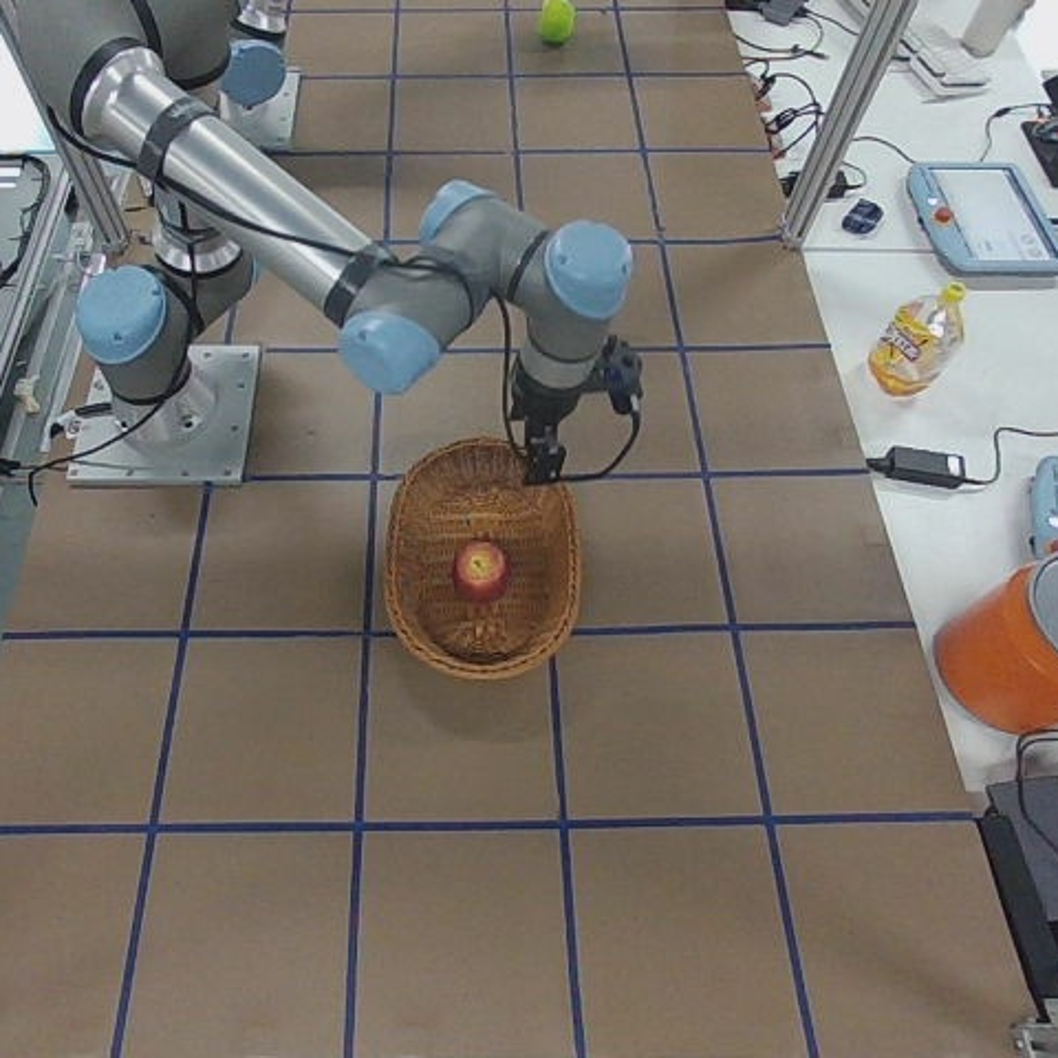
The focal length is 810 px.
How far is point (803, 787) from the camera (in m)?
0.96
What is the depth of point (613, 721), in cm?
100.3
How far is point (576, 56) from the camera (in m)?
1.70
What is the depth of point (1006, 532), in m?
1.22
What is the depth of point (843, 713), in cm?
100.5
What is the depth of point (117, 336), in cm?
101.5
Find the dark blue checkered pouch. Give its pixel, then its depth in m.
(860, 219), 1.533 m
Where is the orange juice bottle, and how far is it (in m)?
(922, 336), 1.250 m
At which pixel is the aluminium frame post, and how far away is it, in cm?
(867, 65), 113.0 cm
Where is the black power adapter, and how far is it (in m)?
(909, 463), 1.255 m
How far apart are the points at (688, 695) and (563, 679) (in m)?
0.16
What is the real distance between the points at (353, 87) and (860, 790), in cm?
153.6
